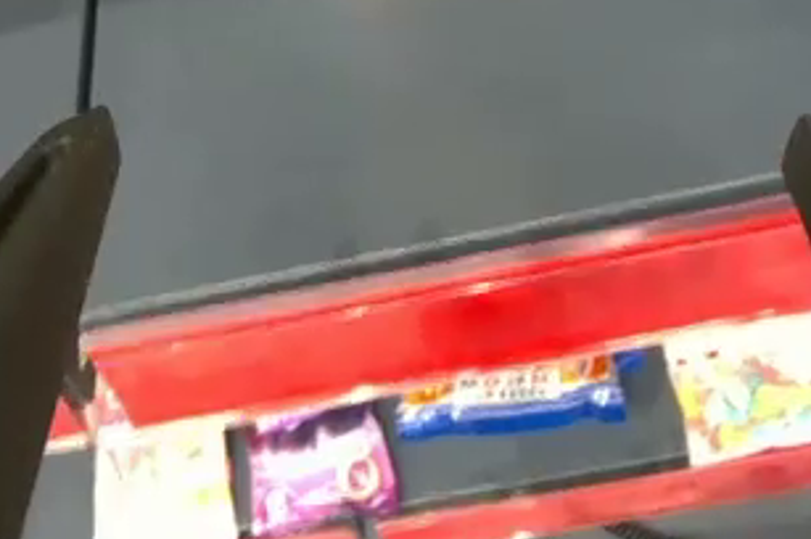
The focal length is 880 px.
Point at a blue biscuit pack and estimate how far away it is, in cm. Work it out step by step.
Location: (542, 395)
Endpoints: (398, 410), (618, 387)
Span in pixels = √((618 − 398)² + (410 − 387)²) = 221 px
True span ≈ 15.8 cm
Distance from the camera = focal length × true span ÷ span in pixels = 880 × 15.8 ÷ 221 = 62.9 cm
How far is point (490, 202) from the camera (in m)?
0.27
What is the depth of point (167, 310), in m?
0.27
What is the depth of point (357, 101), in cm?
29.6
